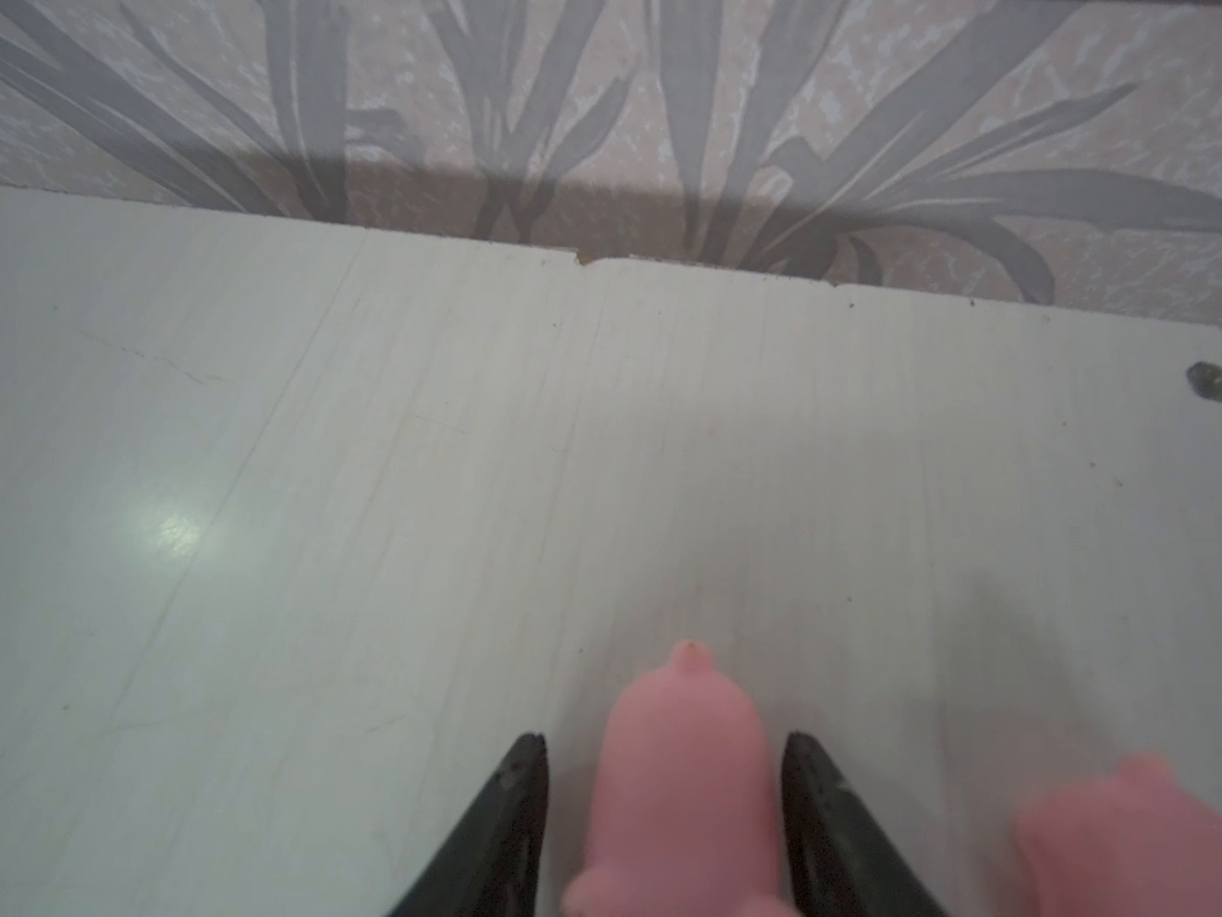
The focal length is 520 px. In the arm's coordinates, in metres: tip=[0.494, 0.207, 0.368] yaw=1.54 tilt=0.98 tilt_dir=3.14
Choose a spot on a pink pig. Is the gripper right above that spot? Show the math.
Pink pig: pixel (685, 807)
Going straight down, the gripper lands at: (651, 758)
Error right in the picture: about 0.005 m
Error up in the picture: about -0.007 m
Picture right, in the arm's axes = (cos(yaw), sin(yaw)) = (cos(1.54), sin(1.54)) = (0.031, 1.000)
Picture up, in the arm's axes = (-sin(yaw), cos(yaw)) = (-1.000, 0.031)
Move = error right * picture right + error up * picture up = 0.005 * (0.031, 1.000) + (-0.007) * (-1.000, 0.031) = (0.007, 0.005) m
Goal = tip + move = (0.494, 0.207) + (0.007, 0.005) = (0.501, 0.212) m
Distance to move = sqrt(0.007^2 + 0.005^2) = 0.009 m
Lined up (within 0.02 m)? 0.009 < 0.02, so yes
